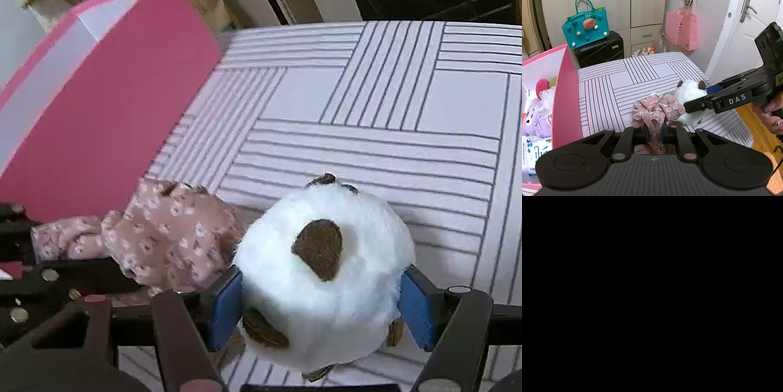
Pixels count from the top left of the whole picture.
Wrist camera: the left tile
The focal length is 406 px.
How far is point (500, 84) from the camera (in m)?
0.249
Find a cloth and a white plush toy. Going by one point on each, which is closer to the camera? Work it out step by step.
Cloth: at (168, 234), depth ≈ 16.5 cm
White plush toy: at (322, 284), depth ≈ 12.0 cm
Depths: 12.0 < 16.5
Answer: white plush toy
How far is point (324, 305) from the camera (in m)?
0.120
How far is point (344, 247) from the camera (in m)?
0.125
